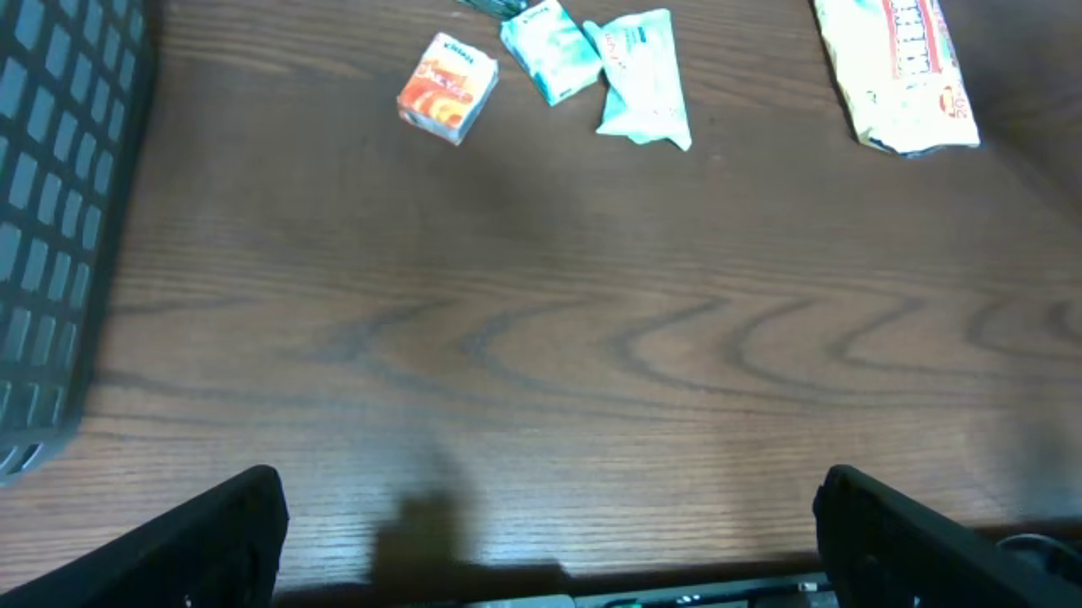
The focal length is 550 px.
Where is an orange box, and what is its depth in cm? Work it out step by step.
Location: (457, 75)
Edges: (424, 128), (472, 48)
Apparent span = sqrt((472 - 424)^2 + (128 - 48)^2) = 93 px
True span: about 7.5 cm
Depth = focal length * true span / apparent span = 550 * 7.5 / 93 = 44.4 cm
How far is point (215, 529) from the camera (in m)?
0.081
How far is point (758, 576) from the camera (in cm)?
41.1
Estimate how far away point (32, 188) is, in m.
0.285
